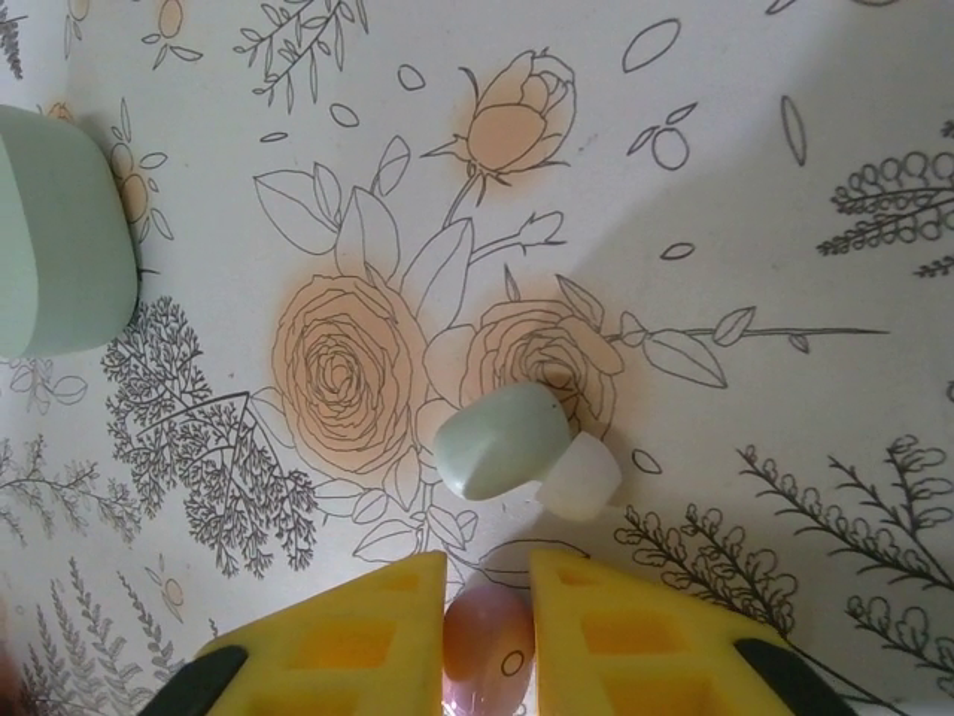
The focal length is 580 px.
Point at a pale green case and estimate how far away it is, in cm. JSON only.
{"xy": [57, 224], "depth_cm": 12.5}
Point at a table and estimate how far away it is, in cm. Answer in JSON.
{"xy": [775, 224], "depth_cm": 7.2}
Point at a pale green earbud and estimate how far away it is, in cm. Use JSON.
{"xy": [501, 439], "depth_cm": 8.0}
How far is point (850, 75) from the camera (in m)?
0.066
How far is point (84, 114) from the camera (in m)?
0.149
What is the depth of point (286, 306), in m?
0.118
